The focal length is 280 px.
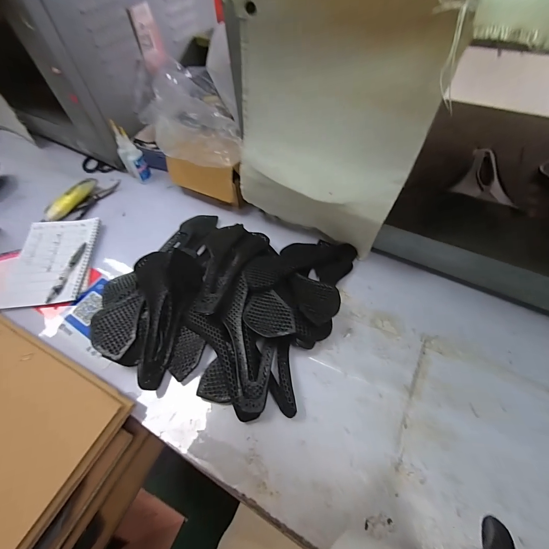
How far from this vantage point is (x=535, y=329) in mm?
443

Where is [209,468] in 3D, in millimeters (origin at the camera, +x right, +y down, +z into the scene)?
(-89, 264, 380)

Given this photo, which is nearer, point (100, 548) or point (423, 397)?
point (423, 397)

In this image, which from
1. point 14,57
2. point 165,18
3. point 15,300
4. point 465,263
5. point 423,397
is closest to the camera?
point 423,397

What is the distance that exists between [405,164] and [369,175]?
4.6 centimetres

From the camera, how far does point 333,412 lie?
16.27 inches

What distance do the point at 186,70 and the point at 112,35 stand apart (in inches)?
6.35

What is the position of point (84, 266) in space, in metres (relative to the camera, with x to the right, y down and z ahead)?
(-0.387, -0.016, 0.570)

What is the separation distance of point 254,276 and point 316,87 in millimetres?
290

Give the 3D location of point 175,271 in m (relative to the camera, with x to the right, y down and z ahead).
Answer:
(-0.171, -0.005, 0.482)

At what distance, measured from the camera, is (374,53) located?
0.319 m

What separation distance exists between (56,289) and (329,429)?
0.550m

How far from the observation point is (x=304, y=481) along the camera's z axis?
36.6 cm

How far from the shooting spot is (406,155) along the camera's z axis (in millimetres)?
362

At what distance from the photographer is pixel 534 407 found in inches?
15.54

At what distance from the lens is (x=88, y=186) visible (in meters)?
0.678

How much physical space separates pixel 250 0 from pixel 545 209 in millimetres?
571

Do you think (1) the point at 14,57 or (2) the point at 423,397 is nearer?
(2) the point at 423,397

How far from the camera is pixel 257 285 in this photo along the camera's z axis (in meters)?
0.463

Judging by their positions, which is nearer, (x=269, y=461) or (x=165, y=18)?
(x=269, y=461)

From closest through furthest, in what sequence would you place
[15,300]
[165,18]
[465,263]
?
[465,263], [15,300], [165,18]

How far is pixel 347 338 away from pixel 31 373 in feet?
1.662

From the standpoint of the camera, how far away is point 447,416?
400 mm
